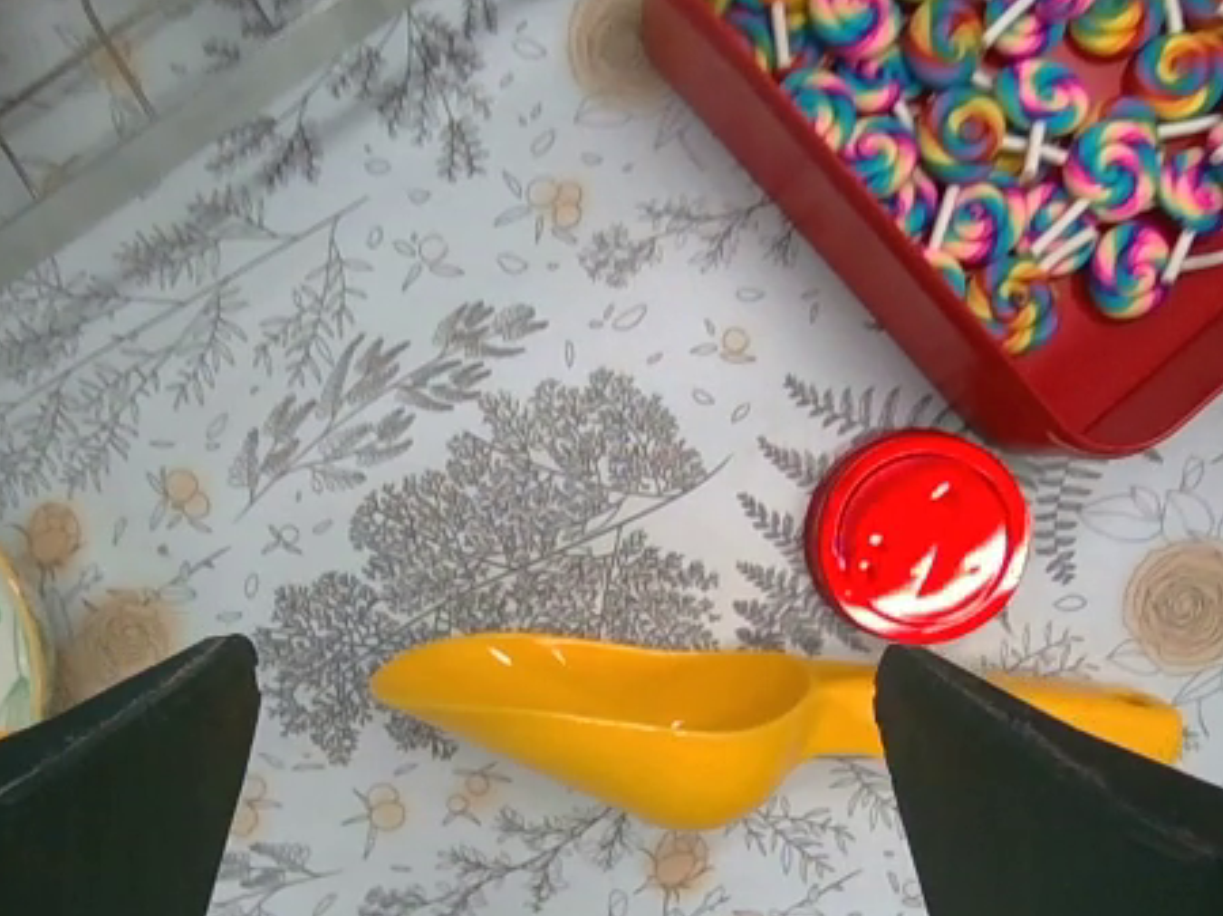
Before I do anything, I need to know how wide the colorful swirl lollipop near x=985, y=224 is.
19 mm
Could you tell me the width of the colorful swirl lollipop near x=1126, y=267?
21 mm
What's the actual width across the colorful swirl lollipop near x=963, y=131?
24 mm
